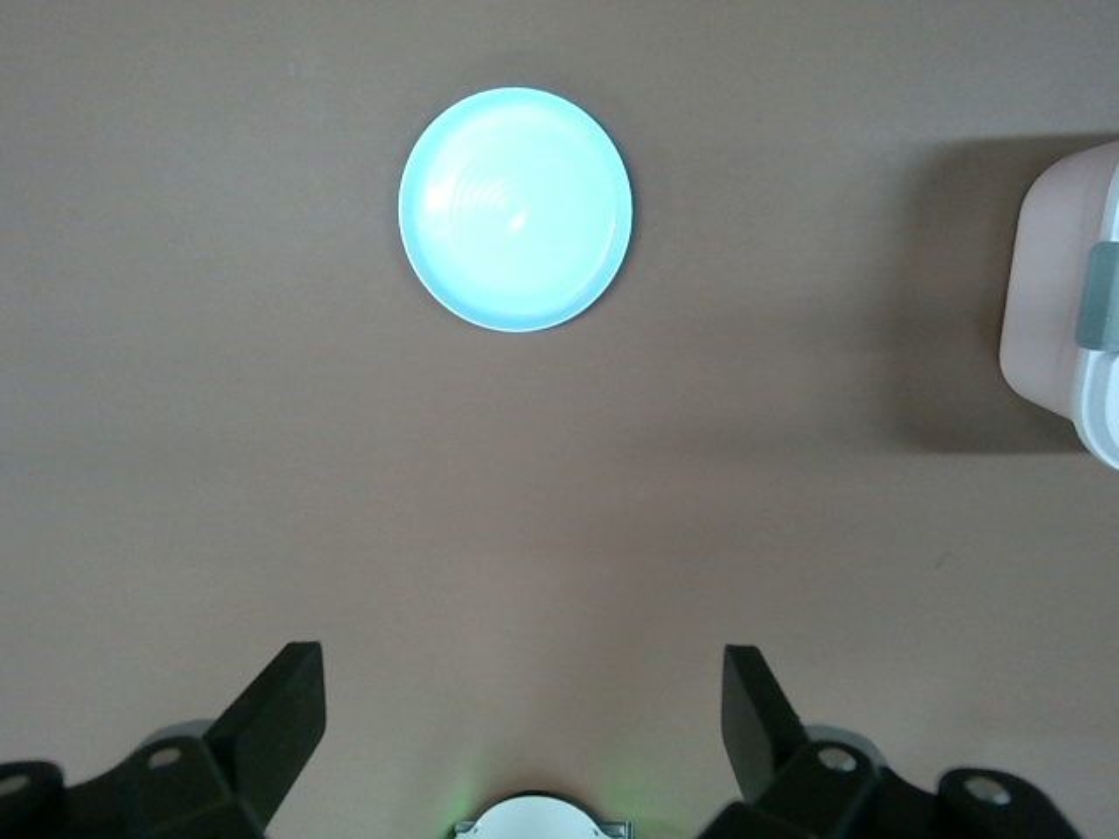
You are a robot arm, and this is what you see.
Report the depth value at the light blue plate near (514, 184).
21.2in
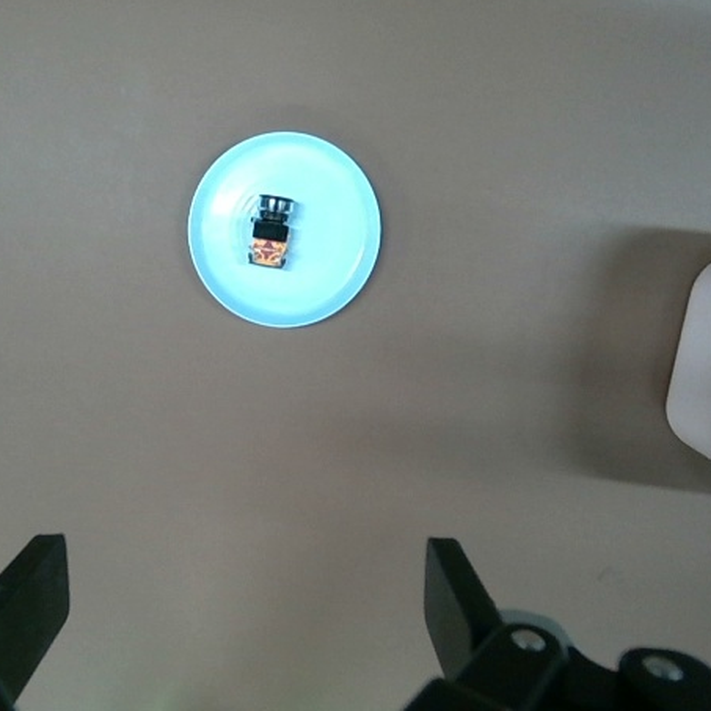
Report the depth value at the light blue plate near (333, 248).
23.5in
